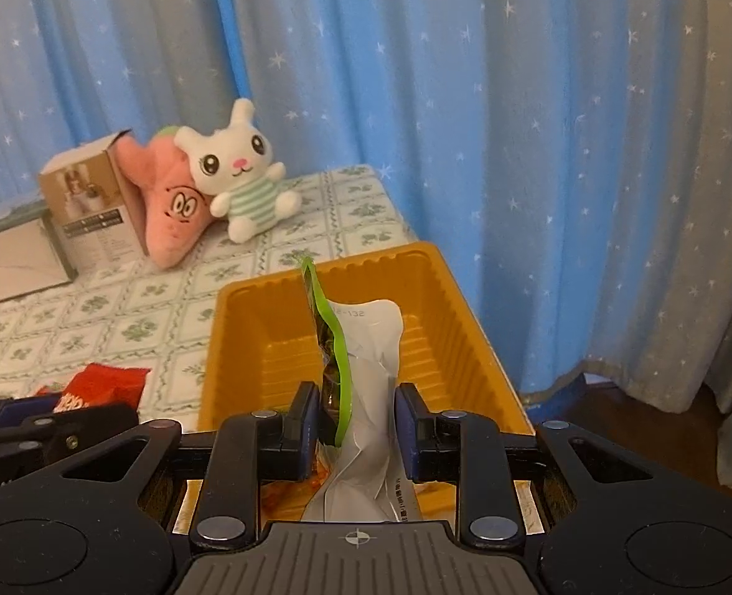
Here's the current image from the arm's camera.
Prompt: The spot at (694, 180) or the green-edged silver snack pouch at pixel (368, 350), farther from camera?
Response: The spot at (694, 180)

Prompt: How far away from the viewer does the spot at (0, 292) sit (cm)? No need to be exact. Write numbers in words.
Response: Sixty-one centimetres

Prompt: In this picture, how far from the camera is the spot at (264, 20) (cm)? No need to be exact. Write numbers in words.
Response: Sixty-five centimetres

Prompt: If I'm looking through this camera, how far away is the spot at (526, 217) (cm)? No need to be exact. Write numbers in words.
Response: Eighty-six centimetres

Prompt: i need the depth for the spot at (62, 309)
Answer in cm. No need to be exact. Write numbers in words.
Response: Fifty-seven centimetres

